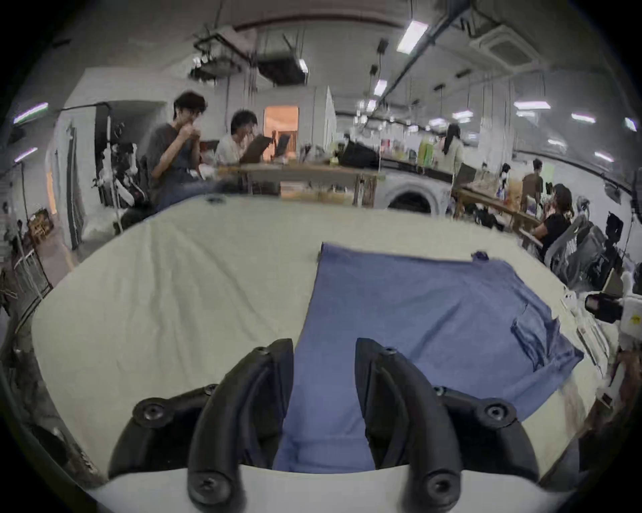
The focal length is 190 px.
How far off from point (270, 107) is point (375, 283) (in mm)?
6593

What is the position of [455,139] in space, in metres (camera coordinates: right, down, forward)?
(1.741, -1.538, 1.756)

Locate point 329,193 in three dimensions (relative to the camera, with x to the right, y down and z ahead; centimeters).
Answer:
(7.3, -56.9, 163.9)

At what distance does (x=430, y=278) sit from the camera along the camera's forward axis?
39.3cm

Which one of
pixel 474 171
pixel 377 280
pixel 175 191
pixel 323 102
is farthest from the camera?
pixel 323 102

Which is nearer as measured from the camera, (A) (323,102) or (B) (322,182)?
(B) (322,182)

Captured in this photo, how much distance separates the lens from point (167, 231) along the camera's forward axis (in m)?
0.484

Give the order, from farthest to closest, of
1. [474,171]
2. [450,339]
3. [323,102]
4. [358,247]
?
[323,102], [474,171], [358,247], [450,339]

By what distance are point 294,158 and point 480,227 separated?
133.7cm

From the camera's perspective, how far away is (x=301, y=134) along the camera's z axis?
5.103 metres

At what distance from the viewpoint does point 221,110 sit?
156.38 inches

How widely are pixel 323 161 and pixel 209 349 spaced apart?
1247mm

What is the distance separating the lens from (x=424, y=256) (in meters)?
0.484

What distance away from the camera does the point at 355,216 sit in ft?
2.486

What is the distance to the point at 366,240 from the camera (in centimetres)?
54.2

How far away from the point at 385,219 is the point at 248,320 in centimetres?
68.0

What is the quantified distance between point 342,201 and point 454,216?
0.920 m

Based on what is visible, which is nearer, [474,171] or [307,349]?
[307,349]

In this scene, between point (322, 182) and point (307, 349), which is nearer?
point (307, 349)

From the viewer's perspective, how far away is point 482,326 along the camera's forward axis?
0.261 metres

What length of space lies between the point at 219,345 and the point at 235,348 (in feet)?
0.081

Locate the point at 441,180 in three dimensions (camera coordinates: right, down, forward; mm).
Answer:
(854, -546, 1109)

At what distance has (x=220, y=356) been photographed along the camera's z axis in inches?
7.93
